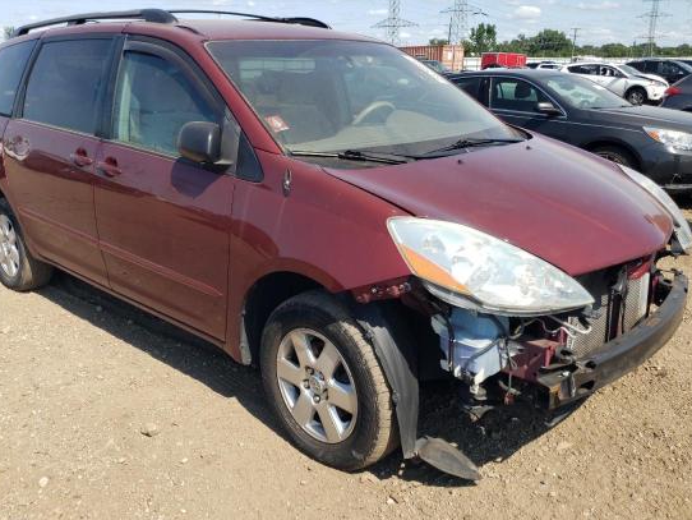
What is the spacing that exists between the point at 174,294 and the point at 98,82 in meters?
1.36

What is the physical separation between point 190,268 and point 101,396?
92 cm

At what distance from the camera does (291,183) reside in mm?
2761

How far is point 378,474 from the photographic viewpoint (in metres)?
2.90

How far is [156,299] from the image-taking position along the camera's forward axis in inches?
139

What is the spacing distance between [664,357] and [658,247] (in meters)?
1.32

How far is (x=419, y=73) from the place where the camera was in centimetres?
399

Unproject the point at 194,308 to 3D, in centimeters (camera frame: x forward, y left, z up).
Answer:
(330, 75, -24)

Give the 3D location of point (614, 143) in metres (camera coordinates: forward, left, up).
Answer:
(7.23, -2.91, 1.26)

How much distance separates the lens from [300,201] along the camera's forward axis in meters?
2.71

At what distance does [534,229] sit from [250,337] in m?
1.38

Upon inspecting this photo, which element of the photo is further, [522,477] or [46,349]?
[46,349]

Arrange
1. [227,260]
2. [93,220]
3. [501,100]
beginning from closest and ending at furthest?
[227,260] < [93,220] < [501,100]

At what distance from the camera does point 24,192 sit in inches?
175

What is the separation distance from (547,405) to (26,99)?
3.89 metres

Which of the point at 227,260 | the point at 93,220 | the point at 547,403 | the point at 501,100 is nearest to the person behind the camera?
the point at 547,403

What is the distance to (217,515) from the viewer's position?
2.66 meters

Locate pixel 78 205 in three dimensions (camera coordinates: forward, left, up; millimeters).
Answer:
(3882, 1571, 323)

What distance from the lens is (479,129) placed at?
365cm

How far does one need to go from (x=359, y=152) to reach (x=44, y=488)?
6.47 feet

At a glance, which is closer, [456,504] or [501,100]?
[456,504]

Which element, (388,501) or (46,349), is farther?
(46,349)

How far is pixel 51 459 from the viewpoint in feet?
9.86
